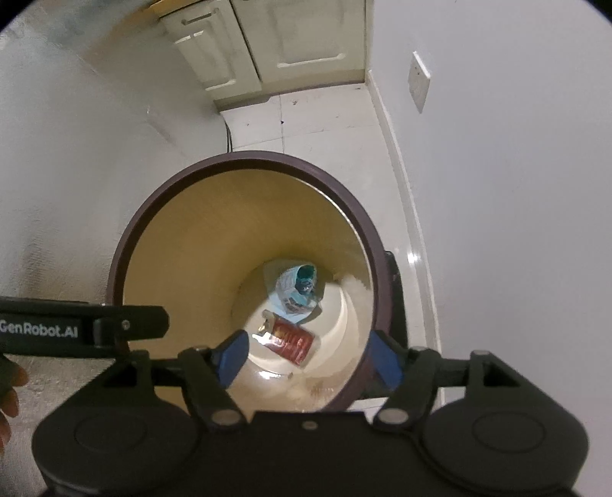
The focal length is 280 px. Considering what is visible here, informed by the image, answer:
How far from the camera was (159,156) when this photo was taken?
1.600 ft

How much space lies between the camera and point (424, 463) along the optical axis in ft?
0.134

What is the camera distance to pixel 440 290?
575 millimetres

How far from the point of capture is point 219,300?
0.402 m

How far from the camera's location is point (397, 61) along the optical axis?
20.27 inches

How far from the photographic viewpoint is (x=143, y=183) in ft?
1.430

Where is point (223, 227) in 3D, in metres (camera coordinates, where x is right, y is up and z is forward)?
(-0.106, 0.045, 0.326)

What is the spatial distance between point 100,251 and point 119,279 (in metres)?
0.167

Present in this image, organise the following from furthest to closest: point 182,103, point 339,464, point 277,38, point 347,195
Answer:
point 277,38 → point 182,103 → point 347,195 → point 339,464

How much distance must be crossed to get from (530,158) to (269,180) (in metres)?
0.269

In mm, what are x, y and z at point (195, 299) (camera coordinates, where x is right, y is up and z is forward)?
(-155, -45, 350)

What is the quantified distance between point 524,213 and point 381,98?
664mm

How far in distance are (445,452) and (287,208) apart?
10.81 inches

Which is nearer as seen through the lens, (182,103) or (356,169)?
(182,103)

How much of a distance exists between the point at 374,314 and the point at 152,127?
549mm

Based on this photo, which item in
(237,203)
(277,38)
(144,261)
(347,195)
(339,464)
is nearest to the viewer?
(339,464)

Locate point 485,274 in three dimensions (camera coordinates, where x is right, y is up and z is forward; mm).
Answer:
(257, -14, 366)

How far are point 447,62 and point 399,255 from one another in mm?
494

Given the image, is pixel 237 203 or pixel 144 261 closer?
pixel 144 261

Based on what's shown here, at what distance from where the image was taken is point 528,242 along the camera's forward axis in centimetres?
25.0

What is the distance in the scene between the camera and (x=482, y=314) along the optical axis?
0.386m

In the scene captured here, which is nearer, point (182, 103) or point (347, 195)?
point (347, 195)

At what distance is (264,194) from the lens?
0.275m
